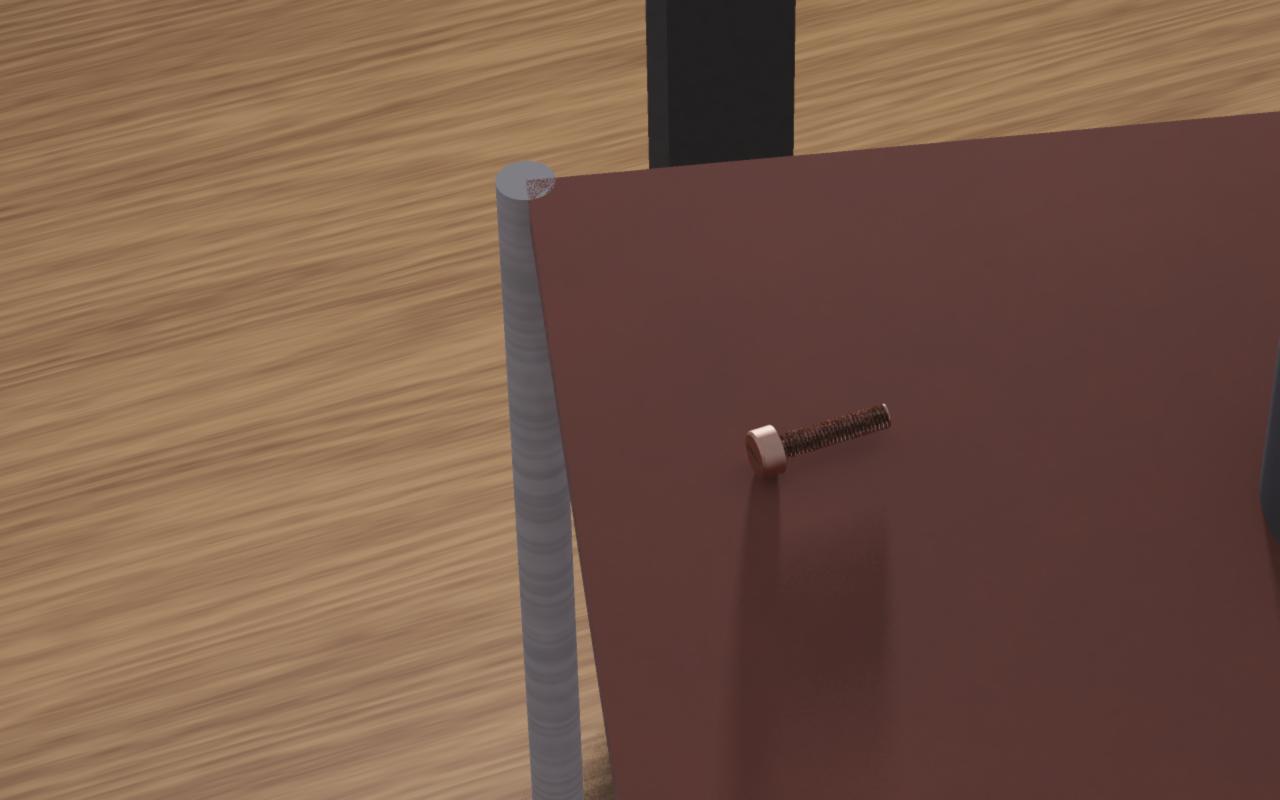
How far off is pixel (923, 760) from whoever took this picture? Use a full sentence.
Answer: The distance between the lens and pixel (923, 760) is 0.639 m.
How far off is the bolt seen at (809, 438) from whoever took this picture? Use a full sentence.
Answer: The distance between the lens and the bolt seen at (809, 438) is 0.689 m.
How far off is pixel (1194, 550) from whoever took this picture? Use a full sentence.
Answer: The distance between the lens and pixel (1194, 550) is 0.675 m.
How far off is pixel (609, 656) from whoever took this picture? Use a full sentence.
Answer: The distance between the lens and pixel (609, 656) is 0.659 m.
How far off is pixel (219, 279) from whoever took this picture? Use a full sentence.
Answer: The distance between the lens and pixel (219, 279) is 2.824 m.
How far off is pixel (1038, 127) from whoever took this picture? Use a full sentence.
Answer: The distance between the lens and pixel (1038, 127) is 2.940 m.
